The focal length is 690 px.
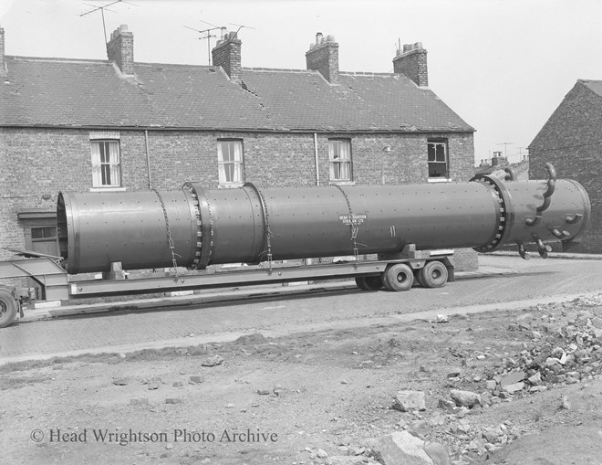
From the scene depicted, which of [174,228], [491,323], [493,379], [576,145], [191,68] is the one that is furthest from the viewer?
[576,145]

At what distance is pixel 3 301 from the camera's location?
15.4m

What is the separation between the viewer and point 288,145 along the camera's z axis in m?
23.9

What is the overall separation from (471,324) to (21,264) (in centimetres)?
1008

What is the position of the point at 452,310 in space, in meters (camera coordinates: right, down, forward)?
(3.41, 1.74, 15.55)

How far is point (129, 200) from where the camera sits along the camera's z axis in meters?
16.8

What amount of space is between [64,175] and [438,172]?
1367 cm

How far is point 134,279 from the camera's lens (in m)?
16.5

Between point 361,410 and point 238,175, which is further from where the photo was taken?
point 238,175

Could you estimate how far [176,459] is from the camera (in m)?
6.27

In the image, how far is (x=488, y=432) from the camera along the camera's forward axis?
651 cm

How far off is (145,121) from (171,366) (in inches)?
525

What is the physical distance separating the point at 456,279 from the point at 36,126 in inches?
541

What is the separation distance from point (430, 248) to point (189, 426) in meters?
13.9

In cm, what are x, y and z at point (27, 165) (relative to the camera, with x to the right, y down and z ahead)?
(-797, -194, 2019)

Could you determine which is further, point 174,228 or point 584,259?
point 584,259

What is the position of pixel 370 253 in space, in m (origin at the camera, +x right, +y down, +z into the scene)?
(1.95, 0.59, 19.38)

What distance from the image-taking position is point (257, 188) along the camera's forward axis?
18281 mm

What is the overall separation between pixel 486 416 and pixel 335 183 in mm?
17961

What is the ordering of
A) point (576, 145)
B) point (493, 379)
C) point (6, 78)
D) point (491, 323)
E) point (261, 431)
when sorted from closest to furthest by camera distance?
point (261, 431) < point (493, 379) < point (491, 323) < point (6, 78) < point (576, 145)

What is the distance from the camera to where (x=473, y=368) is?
903 cm

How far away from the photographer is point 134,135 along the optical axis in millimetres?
21703

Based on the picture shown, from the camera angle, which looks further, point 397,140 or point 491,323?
point 397,140
